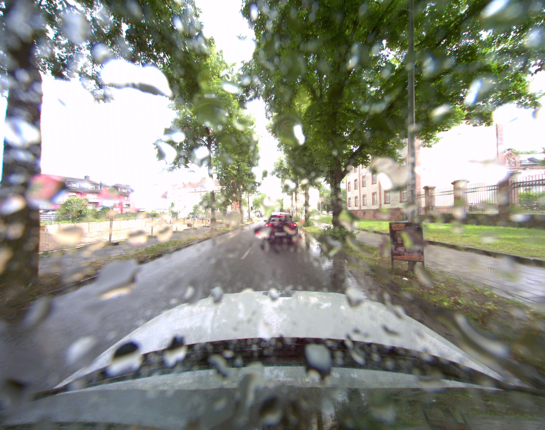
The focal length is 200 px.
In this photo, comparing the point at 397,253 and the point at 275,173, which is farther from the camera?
the point at 275,173

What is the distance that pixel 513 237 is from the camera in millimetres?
8419

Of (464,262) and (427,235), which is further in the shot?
(427,235)

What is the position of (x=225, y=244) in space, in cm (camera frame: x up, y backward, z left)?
(-160, -1060, 265)

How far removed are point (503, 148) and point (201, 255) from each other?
32505 millimetres

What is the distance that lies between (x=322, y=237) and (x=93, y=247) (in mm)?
11011

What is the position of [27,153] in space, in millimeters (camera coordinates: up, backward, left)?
(1234, -4215, 5133)

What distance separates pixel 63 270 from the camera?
5549 mm

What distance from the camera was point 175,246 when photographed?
383 inches

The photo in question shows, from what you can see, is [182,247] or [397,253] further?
[182,247]

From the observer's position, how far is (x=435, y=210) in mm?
20375

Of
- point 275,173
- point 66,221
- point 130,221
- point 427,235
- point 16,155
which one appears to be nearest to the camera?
point 16,155

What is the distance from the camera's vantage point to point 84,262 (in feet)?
21.6

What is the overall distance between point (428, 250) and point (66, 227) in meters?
59.0

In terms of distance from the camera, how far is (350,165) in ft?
33.1

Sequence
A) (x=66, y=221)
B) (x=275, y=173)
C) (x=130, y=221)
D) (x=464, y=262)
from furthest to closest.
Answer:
(x=130, y=221)
(x=66, y=221)
(x=275, y=173)
(x=464, y=262)

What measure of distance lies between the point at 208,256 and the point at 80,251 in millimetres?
5803

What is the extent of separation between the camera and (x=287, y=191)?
46210 millimetres

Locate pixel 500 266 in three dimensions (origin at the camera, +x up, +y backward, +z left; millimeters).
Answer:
(-1280, -5019, -5522)

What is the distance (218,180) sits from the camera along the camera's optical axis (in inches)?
1256

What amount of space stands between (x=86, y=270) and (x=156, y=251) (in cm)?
277

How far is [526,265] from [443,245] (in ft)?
9.24

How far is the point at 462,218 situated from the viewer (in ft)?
55.6
